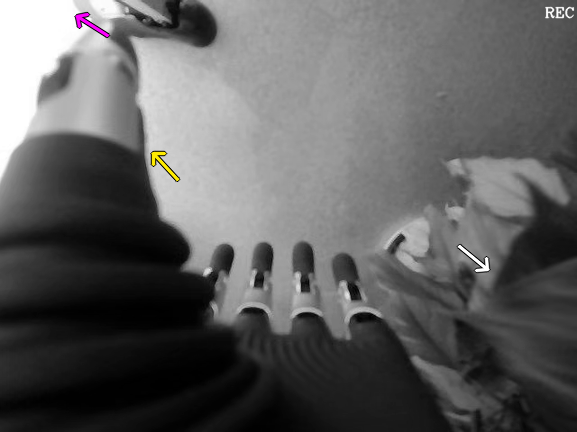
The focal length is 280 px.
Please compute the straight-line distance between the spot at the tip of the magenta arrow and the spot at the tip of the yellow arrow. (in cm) 17.8 centimetres.
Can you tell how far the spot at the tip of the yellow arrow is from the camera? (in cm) 41.8 centimetres.
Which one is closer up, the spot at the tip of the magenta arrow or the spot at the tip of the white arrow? The spot at the tip of the white arrow.
